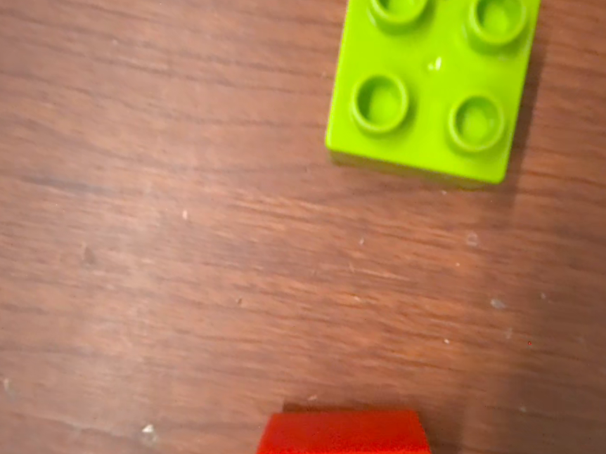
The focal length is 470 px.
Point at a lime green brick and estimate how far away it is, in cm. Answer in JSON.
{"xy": [437, 37], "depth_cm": 7.9}
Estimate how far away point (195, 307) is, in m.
0.103
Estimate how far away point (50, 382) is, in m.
0.105
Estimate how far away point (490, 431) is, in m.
0.105
